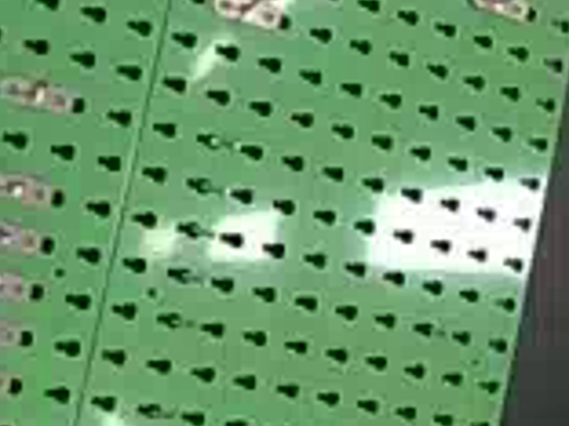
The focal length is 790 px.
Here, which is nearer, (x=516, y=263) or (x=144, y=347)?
(x=144, y=347)

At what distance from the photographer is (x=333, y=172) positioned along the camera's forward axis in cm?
92.3

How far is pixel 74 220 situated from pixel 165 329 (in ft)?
0.50

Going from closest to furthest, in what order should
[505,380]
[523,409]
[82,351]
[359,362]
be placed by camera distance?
[82,351] < [359,362] < [505,380] < [523,409]

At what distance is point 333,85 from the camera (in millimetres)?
912

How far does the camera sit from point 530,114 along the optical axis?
3.273 ft

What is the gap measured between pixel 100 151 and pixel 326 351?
0.34m

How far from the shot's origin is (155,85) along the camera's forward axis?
2.758ft

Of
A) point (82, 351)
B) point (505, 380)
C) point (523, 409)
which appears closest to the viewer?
point (82, 351)

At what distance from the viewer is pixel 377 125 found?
928mm

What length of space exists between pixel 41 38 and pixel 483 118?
518 mm

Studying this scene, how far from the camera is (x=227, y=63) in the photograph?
0.87 metres

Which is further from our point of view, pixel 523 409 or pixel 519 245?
pixel 523 409

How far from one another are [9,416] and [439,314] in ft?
1.64

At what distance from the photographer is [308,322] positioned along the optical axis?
0.89m

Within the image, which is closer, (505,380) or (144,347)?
(144,347)

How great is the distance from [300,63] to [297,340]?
0.31 meters

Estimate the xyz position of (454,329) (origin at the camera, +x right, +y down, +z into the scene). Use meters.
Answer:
(0.196, 0.138, 0.950)

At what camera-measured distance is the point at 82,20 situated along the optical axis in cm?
81.7

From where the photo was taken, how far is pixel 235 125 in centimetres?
86.9

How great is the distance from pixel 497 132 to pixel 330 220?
23.6 centimetres

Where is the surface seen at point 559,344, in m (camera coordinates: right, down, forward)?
(0.357, 0.174, 1.078)

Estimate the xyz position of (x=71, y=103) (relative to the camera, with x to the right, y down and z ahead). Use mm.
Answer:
(-223, -114, 808)
